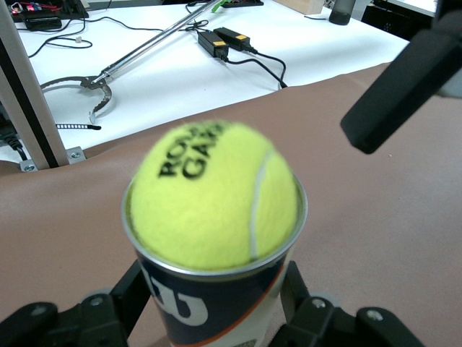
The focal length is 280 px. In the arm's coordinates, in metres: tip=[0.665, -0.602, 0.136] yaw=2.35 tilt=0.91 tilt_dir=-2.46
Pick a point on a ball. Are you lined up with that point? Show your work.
Ball: pixel (214, 200)
Going straight down, the gripper lands at: (215, 282)
Offset right in the picture ≈ -0.006 m
Offset up in the picture ≈ -0.013 m, ignoring height (the point only appears above the landing spot because of the viewpoint)
Picture right, in the arm's axes = (cos(yaw), sin(yaw)) = (cos(2.35), sin(2.35)) = (-0.703, 0.711)
Picture up, in the arm's axes = (-sin(yaw), cos(yaw)) = (-0.711, -0.703)
Move = offset right × picture right + offset up × picture up = -0.006 × (-0.703, 0.711) + (-0.013) × (-0.711, -0.703) = (0.013, 0.005) m
Goal = tip + move = (0.665, -0.602) + (0.013, 0.005) = (0.678, -0.597) m
Distance to move = √(0.013² + 0.005²) = 0.014 m
Lined up (within 0.02 m)? 0.014 < 0.02, so yes
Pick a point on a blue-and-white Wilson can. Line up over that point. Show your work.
Blue-and-white Wilson can: pixel (211, 309)
Going straight down, the gripper lands at: (215, 282)
Offset right in the picture ≈ -0.004 m
Offset up in the picture ≈ -0.034 m
Picture right, in the arm's axes = (cos(yaw), sin(yaw)) = (cos(2.35), sin(2.35)) = (-0.703, 0.711)
Picture up, in the arm's axes = (-sin(yaw), cos(yaw)) = (-0.711, -0.703)
Move = offset right × picture right + offset up × picture up = -0.004 × (-0.703, 0.711) + (-0.034) × (-0.711, -0.703) = (0.027, 0.021) m
Goal = tip + move = (0.665, -0.602) + (0.027, 0.021) = (0.692, -0.581) m
Distance to move = √(0.027² + 0.021²) = 0.034 m
Lined up before the move (within 0.02 m)? 0.034 ≥ 0.02, so no
